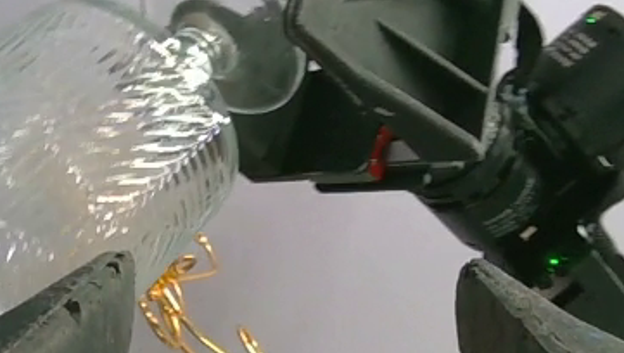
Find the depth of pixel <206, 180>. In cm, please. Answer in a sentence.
From the viewpoint of this photo, pixel <206, 180> is 16.7 centimeters away.
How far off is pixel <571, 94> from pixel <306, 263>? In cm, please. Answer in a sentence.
The distance of pixel <306, 263> from pixel <571, 94> is about 45.7 centimeters.
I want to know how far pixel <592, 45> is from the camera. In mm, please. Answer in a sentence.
The range from the camera to pixel <592, 45> is 328 millimeters.
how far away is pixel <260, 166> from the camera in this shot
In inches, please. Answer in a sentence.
The distance from the camera to pixel <260, 166> is 11.1 inches.
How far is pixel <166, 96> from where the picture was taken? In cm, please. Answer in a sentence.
Seen from the camera, pixel <166, 96> lies at a depth of 15.9 centimeters.
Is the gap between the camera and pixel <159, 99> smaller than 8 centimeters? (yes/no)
No.
